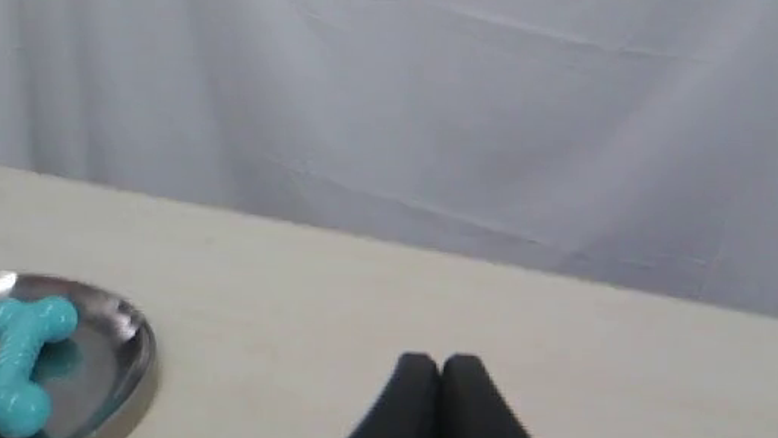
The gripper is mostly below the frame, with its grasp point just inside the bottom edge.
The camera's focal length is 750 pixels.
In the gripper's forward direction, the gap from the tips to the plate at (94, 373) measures 33.4cm.
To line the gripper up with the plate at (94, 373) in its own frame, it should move 21.4cm to the left and 19.5cm down.
